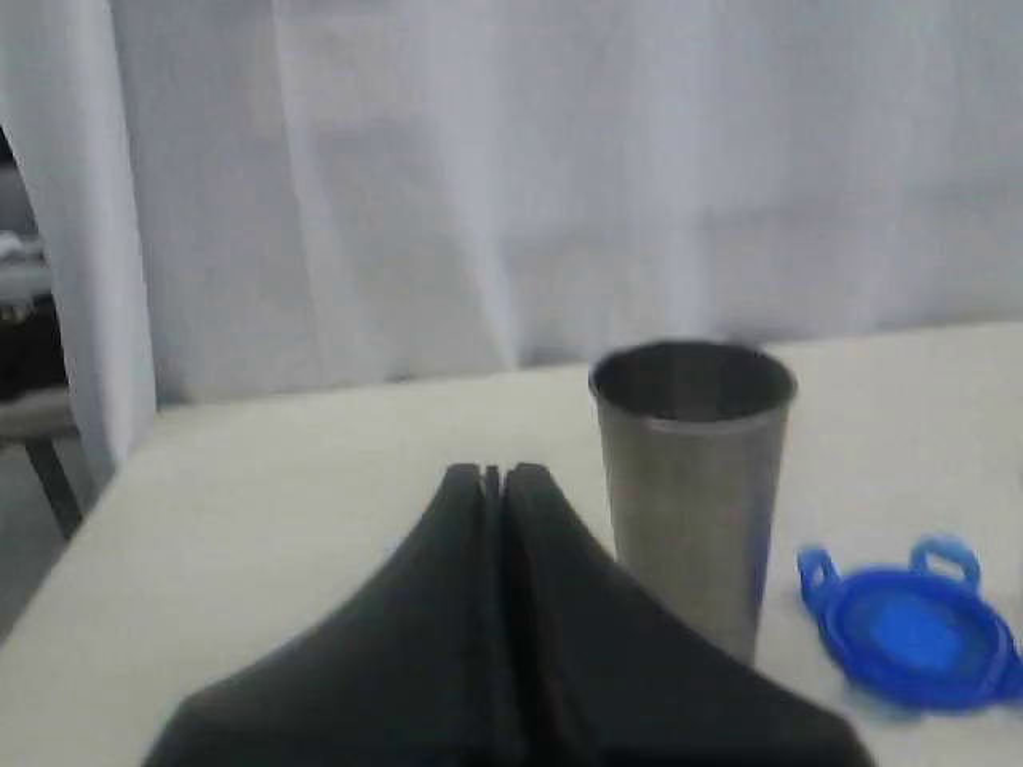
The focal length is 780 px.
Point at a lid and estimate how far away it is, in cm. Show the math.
Pixel: (915, 635)
Endpoints: (822, 635), (1000, 618)
Apparent span = sqrt((1000 - 822)^2 + (635 - 618)^2) = 179 px
True span ≈ 8.6 cm
Distance = focal length * true span / apparent span = 780 * 8.6 / 179 = 37.5 cm
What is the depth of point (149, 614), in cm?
45.0
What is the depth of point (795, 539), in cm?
46.3
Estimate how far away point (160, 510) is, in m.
0.550
